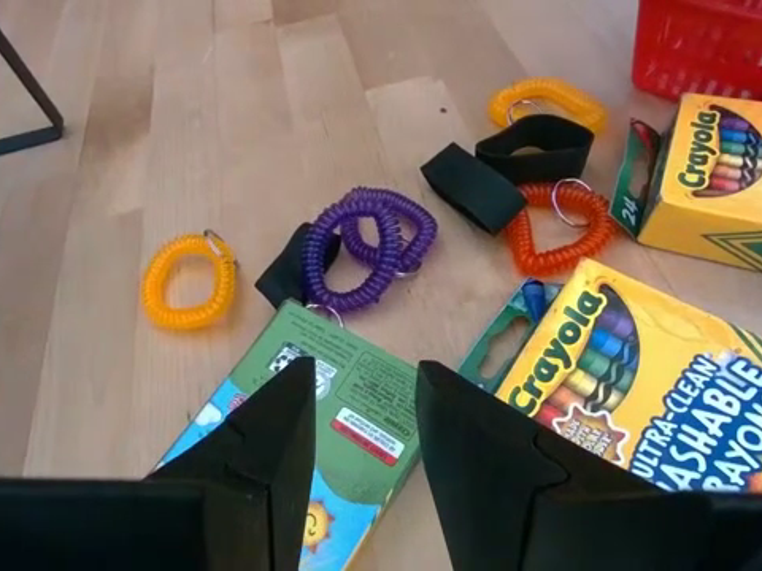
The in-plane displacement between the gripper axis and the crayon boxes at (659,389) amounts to 10.0 centimeters right and 3.0 centimeters down.
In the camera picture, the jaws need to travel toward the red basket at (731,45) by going up.
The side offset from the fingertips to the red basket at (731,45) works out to 17.3 centimeters right.
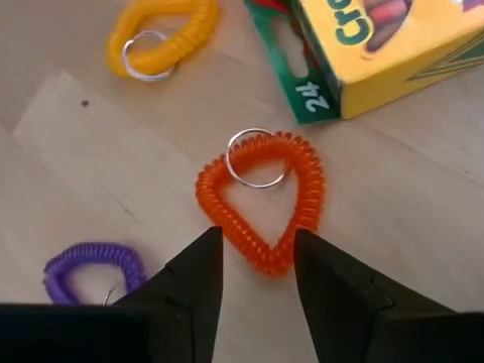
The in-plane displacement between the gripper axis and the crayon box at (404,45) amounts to 4.2 centimeters right and 6.1 centimeters up.
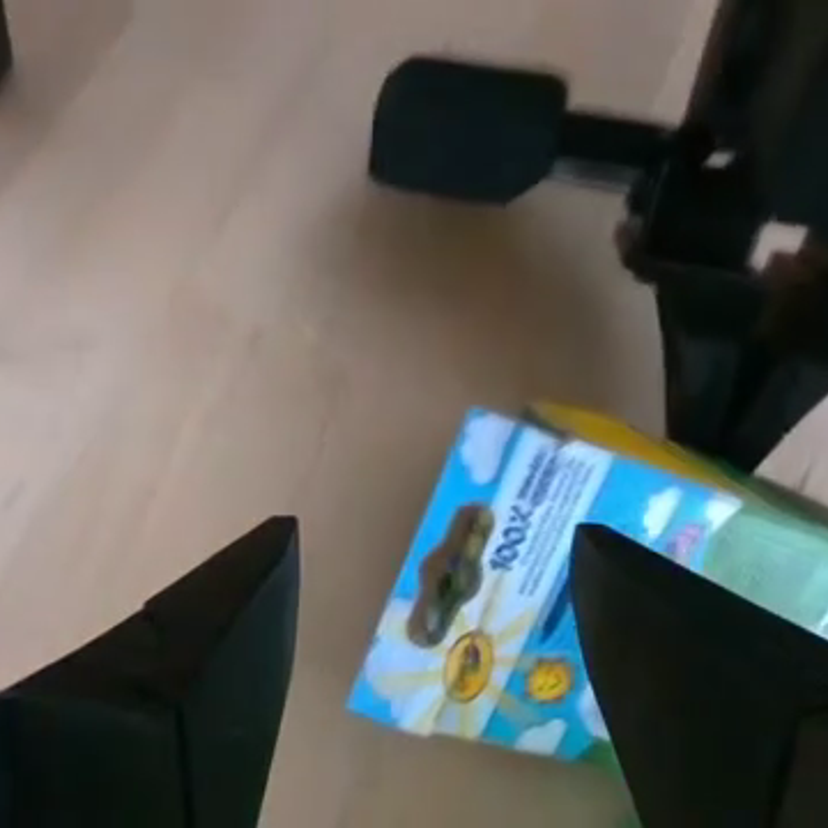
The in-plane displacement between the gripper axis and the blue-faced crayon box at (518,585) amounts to 2.4 centimeters right and 3.3 centimeters down.
